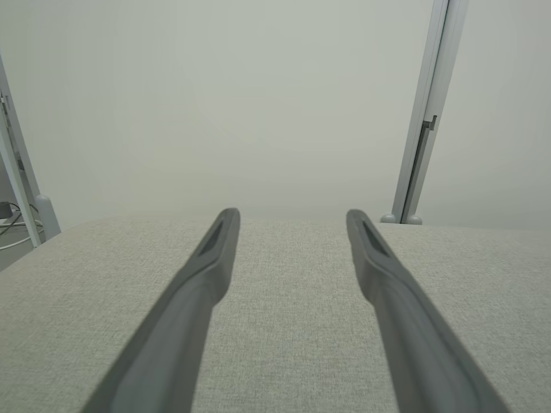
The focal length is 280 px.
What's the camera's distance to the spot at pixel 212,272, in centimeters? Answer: 7.9 cm or so.
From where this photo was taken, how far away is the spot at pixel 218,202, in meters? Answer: Maybe 0.794 m.
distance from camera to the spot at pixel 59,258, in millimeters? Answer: Estimated at 380 mm.
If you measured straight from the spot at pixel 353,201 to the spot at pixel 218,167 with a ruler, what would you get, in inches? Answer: roughly 14.5 in
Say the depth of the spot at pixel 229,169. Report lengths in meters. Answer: Depth: 0.748 m.
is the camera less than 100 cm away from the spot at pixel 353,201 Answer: yes
